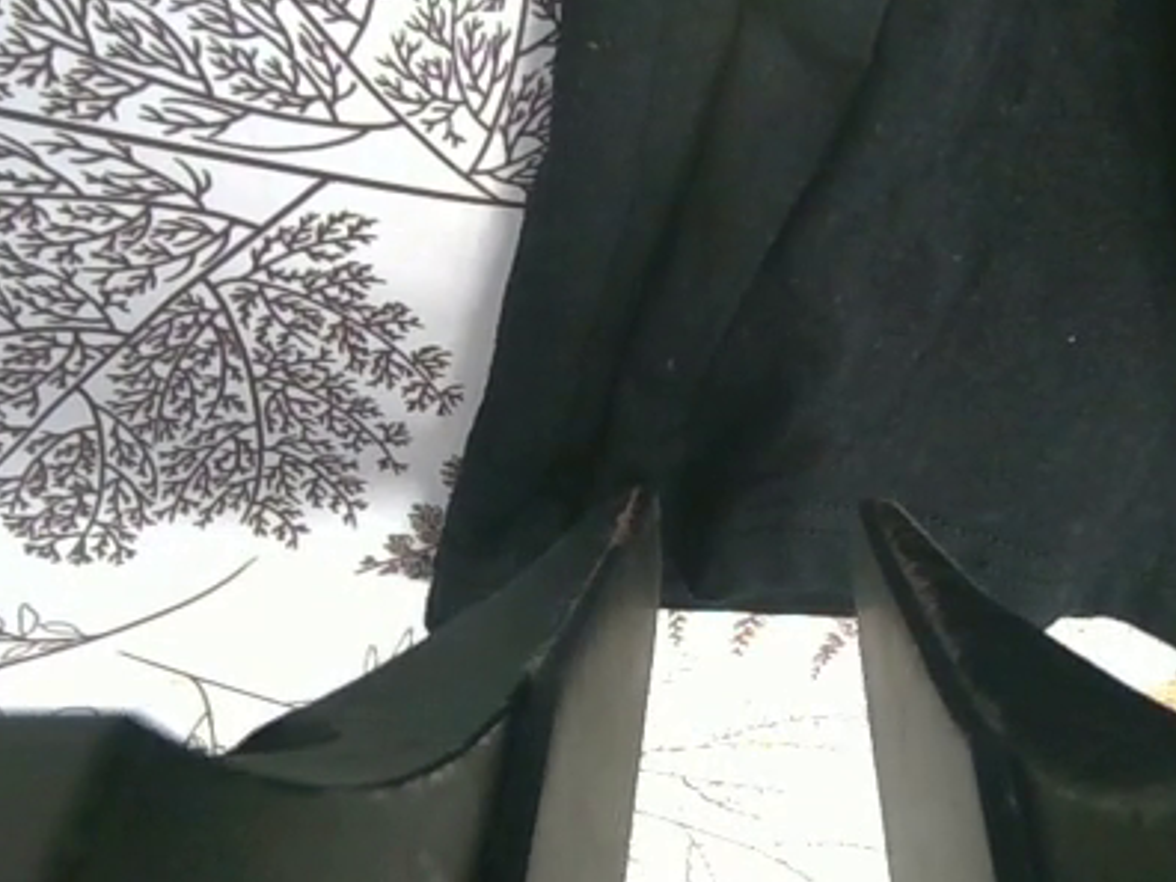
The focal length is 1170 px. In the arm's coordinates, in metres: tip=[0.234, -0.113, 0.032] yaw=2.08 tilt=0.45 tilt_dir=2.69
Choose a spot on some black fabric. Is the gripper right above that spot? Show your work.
Black fabric: at (1147, 105)
Where the gripper would land: (719, 462)
Error right in the picture ≈ 0.054 m
Error up in the picture ≈ 0.046 m
Picture right, in the arm's axes = (cos(yaw), sin(yaw)) = (cos(2.08), sin(2.08)) = (-0.487, 0.873)
Picture up, in the arm's axes = (-sin(yaw), cos(yaw)) = (-0.873, -0.487)
Move = error right × picture right + error up × picture up = 0.054 × (-0.487, 0.873) + 0.046 × (-0.873, -0.487) = (-0.066, 0.025) m
New position = tip + move = (0.234, -0.113) + (-0.066, 0.025) = (0.168, -0.088) m
Distance to move = √((-0.066)² + 0.025²) = 0.071 m
Lined up (within 0.02 m)? 0.071 ≥ 0.02, so no
